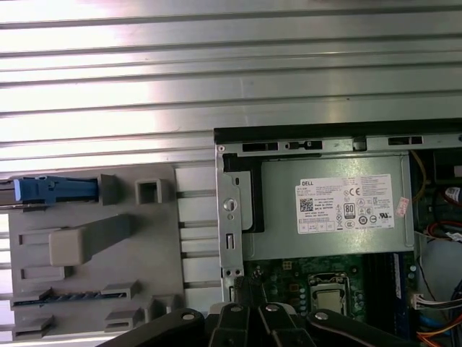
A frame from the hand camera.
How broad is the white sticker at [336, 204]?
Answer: Approximately 4.0 centimeters
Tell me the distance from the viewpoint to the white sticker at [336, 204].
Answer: Approximately 22.3 centimeters
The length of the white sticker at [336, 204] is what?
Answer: Approximately 7.6 centimeters
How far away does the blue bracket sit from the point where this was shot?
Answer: Approximately 24.6 centimeters
